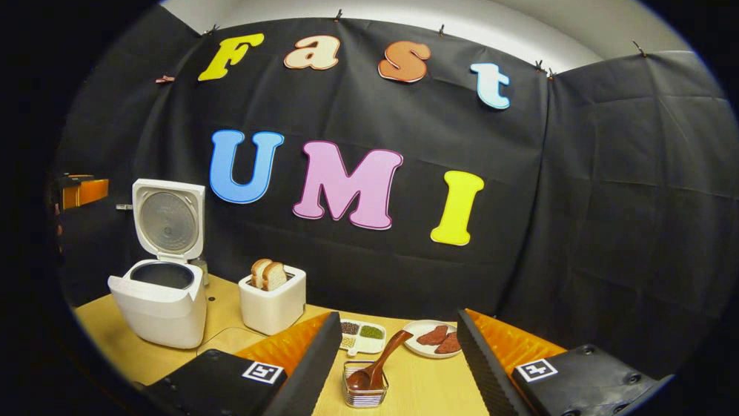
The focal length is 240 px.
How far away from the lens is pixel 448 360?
0.47 meters

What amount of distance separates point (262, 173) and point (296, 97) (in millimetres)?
359

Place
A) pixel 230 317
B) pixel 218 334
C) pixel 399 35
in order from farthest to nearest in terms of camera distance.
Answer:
pixel 399 35, pixel 230 317, pixel 218 334

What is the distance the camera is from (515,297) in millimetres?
806

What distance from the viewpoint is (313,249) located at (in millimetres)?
850

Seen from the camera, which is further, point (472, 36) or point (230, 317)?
point (472, 36)

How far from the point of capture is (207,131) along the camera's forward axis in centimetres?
77.0

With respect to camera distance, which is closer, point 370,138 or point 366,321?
point 366,321

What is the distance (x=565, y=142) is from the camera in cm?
72.1

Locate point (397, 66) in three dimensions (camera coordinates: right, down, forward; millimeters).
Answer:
(96, -663, 817)

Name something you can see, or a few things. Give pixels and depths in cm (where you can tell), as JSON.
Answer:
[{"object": "white toaster", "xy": [273, 302], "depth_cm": 51.3}, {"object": "cooker", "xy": [161, 302]}, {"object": "small clear chopstick holder", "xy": [367, 394]}]

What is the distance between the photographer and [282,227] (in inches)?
33.42

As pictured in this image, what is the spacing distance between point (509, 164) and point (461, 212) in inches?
12.26

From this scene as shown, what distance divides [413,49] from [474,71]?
294mm

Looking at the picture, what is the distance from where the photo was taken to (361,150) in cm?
82.3

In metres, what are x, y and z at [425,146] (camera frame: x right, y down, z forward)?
(0.197, -0.254, 0.820)

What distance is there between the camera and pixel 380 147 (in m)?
0.82

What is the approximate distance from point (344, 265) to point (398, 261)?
0.20 meters
